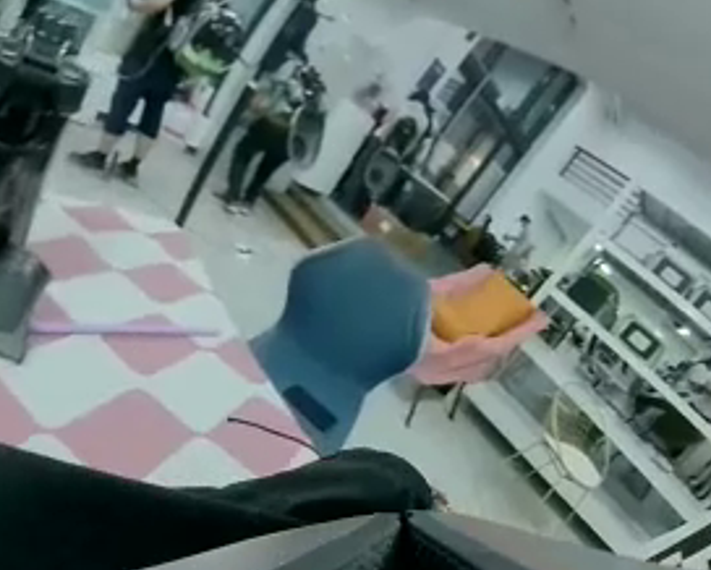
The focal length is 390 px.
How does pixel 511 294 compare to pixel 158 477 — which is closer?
pixel 158 477

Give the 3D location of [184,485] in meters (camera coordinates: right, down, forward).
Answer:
(-0.125, 0.140, 0.254)

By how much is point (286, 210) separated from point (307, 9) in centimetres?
230.8

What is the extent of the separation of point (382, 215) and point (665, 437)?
295.2cm

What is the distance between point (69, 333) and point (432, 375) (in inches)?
72.95

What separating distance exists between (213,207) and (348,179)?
5.090ft

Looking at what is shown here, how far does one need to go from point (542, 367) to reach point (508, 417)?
0.39 meters

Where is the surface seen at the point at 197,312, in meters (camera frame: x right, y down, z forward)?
(-0.179, 0.029, 0.438)

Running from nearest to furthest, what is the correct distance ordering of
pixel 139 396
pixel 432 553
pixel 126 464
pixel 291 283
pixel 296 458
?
pixel 432 553 → pixel 126 464 → pixel 139 396 → pixel 296 458 → pixel 291 283

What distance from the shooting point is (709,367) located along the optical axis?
70.34 inches

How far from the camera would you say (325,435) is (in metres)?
0.95

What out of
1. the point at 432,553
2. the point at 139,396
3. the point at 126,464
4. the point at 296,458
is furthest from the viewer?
the point at 296,458

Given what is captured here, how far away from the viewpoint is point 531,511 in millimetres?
1821

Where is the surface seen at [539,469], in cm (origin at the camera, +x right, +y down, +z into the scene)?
(107.4, 108.7, 202.3)

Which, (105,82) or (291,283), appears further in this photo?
(105,82)

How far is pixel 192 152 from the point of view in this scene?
11.807 feet

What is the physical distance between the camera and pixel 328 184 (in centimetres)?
401.0

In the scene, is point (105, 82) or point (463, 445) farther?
point (105, 82)

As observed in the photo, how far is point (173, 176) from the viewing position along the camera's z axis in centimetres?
295.5

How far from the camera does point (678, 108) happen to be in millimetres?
2356

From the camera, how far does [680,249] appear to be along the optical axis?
2055 millimetres

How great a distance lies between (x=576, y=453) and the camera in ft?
5.60

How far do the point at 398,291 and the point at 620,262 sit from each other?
176.7 cm
